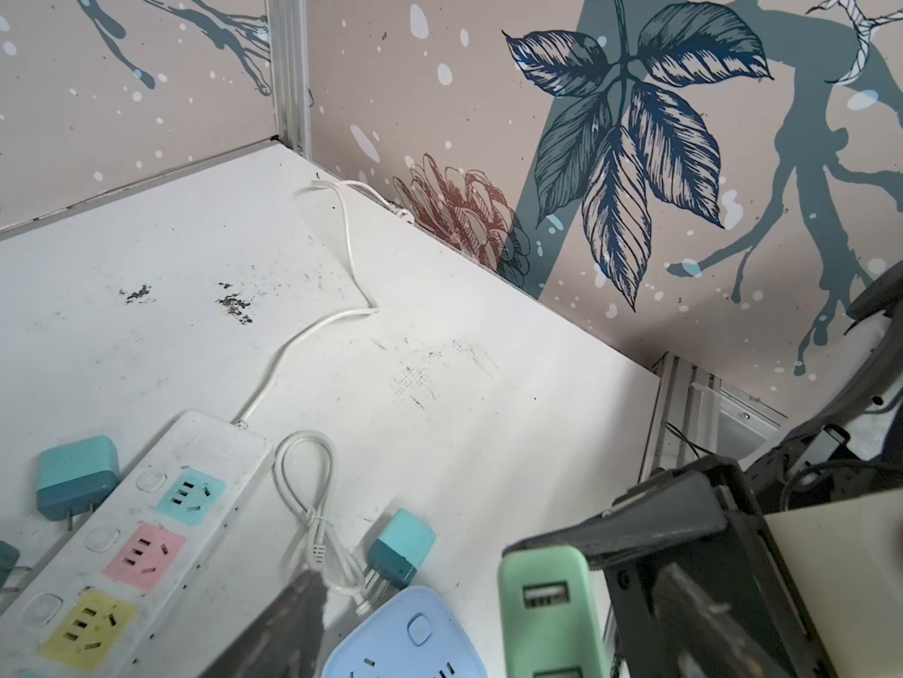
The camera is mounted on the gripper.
Query: Supposing the image were spun a quarter turn four times, would the long white power strip lie to the right or left of the light blue square socket block located at (194, 492)?
Result: left
Query: Working rightmost-first in the camera view, which should be grasped before the other, the long white power strip or the light blue square socket block located at (194, 492)?
Result: the light blue square socket block
Query: Would the teal plug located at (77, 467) survive a crop that discards the left half of the image?
Result: no
Query: Because of the teal plug, which side of the frame is the risky lane, right or left?
Result: left
